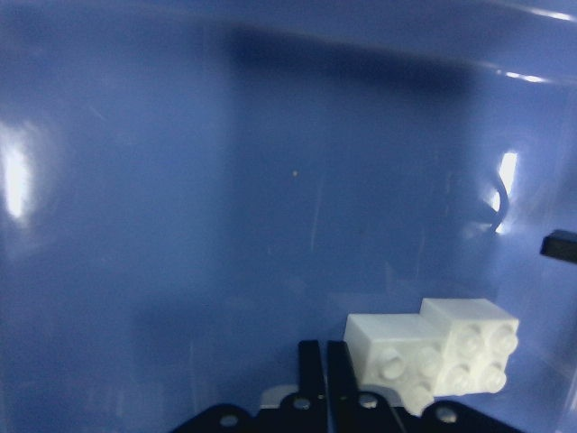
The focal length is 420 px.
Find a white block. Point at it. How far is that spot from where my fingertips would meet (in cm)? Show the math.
Where the fingertips would meet: pixel (323, 367), depth ≈ 16.0 cm
White block: pixel (480, 331), depth ≈ 15.4 cm
Ahead = object depth - fingertip depth = 15.4 - 16.0 = -0.6 cm
Right of the fingertips ≈ 5.7 cm
Down from the fingertips ≈ -1.6 cm
Distance = sqrt(ahead^2 + right^2 + down^2) = sqrt((-0.6)^2 + 5.7^2 + (-1.6)^2) = 6.0 cm
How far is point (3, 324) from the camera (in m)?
0.122
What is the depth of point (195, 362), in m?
0.145
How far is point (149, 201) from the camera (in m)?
0.126
